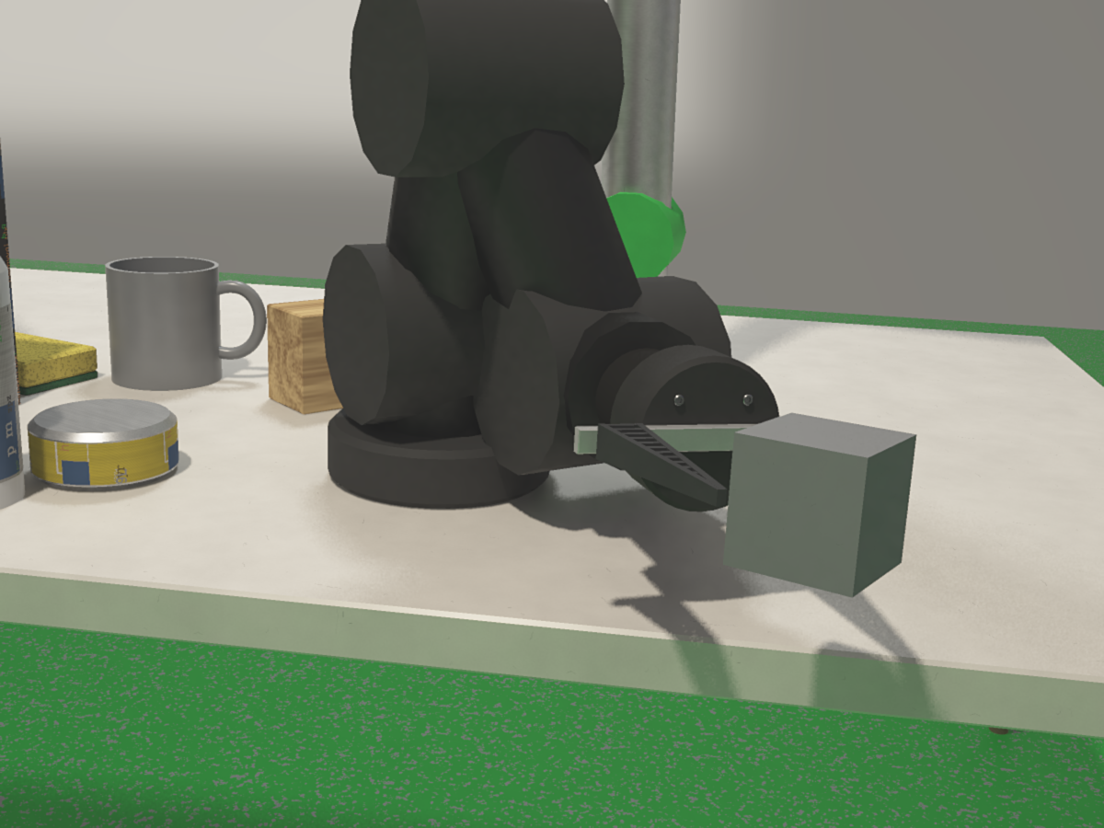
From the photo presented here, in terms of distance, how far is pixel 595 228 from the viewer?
664mm

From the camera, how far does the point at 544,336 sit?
0.647 meters

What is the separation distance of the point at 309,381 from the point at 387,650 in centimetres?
34.2

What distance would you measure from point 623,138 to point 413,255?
9.73 inches

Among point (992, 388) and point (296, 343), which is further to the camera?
point (992, 388)

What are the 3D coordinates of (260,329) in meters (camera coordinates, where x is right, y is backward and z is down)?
(-0.227, -0.964, -0.066)

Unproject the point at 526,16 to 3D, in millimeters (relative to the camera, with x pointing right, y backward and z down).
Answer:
(-13, -632, -203)

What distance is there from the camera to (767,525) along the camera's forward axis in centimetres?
45.5

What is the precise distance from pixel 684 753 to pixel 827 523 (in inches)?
54.37

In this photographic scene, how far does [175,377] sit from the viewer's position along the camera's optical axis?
0.937 meters

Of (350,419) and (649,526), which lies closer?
(649,526)

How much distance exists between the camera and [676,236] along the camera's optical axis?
0.890 metres

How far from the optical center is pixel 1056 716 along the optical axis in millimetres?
547

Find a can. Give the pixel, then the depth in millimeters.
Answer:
(103, 444), 707 millimeters

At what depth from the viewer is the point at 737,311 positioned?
5.085m

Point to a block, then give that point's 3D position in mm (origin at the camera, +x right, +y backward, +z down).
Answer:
(819, 501), at (95, -442, 31)

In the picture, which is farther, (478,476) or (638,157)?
(638,157)

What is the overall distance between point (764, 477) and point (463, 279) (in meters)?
0.287

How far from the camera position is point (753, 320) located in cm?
130.8
